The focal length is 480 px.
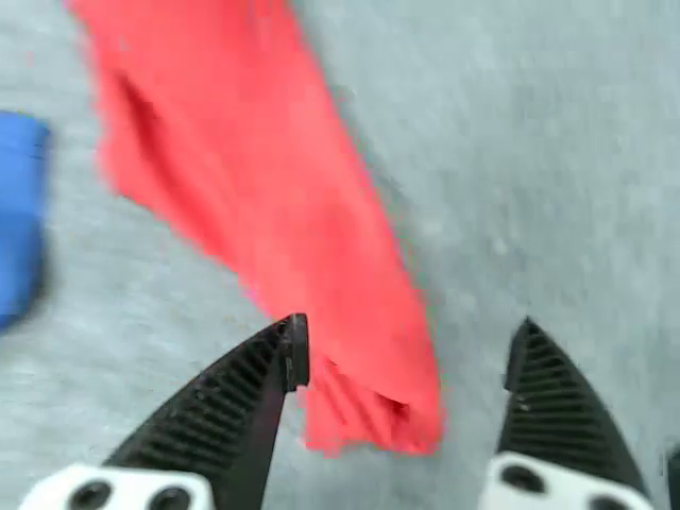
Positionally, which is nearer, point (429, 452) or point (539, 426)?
point (539, 426)

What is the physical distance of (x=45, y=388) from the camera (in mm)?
283

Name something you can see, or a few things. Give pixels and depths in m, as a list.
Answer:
- red shirt (267,192): 0.291 m

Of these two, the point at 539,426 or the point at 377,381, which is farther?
the point at 377,381

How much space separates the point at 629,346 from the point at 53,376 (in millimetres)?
359

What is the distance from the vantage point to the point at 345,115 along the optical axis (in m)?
0.295

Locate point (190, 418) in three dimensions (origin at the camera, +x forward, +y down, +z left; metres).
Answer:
(0.091, 0.032, 0.026)

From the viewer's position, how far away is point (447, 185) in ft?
0.981

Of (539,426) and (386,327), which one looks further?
(386,327)

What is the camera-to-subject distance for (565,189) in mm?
307

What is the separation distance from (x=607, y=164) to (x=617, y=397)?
153 millimetres

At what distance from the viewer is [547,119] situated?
30.3 cm

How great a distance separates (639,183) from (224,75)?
0.270m

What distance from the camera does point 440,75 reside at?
30.0 centimetres

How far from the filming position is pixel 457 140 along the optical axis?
0.299 meters

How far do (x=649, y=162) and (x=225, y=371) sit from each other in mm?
320

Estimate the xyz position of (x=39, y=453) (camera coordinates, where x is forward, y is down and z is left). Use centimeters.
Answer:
(28.5, 12.0, 16.9)

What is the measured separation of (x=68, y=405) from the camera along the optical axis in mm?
285
